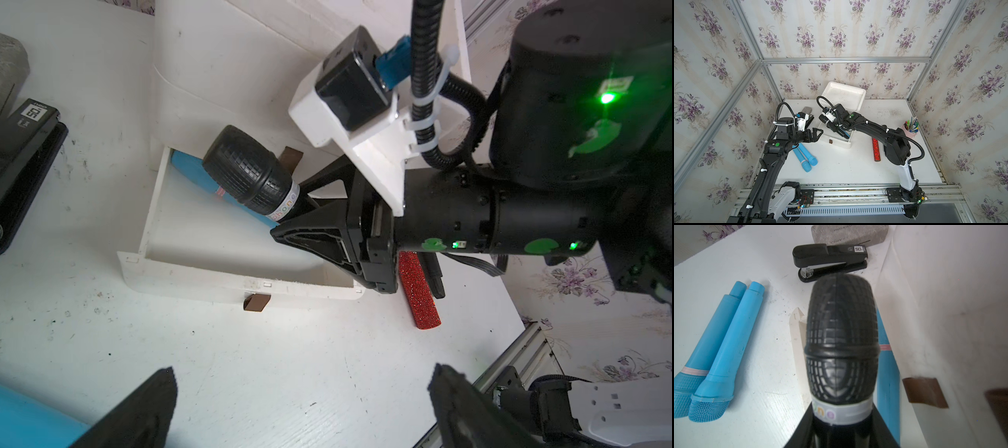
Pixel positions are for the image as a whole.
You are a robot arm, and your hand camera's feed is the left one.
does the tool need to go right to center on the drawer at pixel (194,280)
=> No
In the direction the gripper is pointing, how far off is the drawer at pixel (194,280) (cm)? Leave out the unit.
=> 13.4
